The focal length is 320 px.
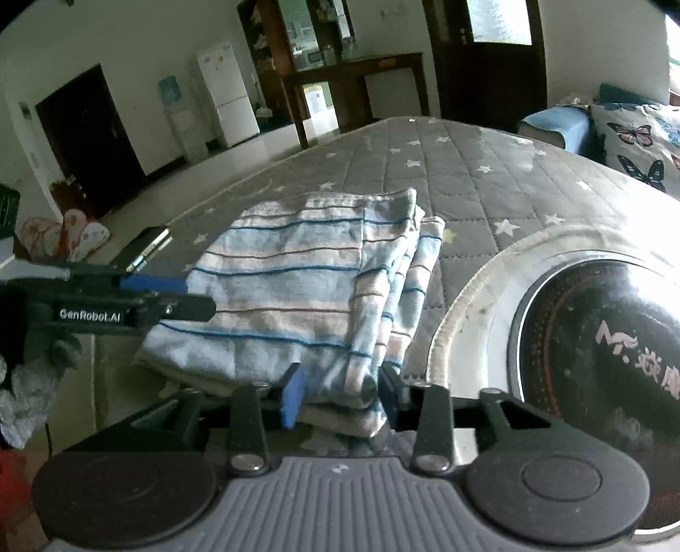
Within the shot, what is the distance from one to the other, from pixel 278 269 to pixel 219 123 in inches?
165.24

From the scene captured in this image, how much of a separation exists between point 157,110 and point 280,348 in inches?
187.62

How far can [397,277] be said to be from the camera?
220 millimetres

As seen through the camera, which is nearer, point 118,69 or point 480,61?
point 480,61

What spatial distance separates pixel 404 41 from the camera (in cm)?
182.9

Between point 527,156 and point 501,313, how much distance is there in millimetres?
331

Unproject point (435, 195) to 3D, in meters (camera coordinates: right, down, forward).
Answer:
(0.112, -0.115, 0.349)

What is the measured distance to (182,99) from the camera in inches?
133.39

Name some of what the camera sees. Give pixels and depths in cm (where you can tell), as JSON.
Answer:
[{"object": "white refrigerator", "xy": [225, 94], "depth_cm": 330.7}, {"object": "inset", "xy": [629, 340]}]

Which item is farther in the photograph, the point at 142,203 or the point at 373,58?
the point at 142,203

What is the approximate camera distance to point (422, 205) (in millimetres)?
338

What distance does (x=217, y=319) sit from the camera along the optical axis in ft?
0.755

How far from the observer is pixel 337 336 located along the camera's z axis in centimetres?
18.4

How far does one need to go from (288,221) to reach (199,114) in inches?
176.92

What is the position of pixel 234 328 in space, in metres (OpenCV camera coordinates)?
(-0.074, 0.024, 0.214)

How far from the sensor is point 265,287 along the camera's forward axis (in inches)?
9.38

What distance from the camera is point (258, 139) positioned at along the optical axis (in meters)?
3.684

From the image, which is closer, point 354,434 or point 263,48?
point 354,434
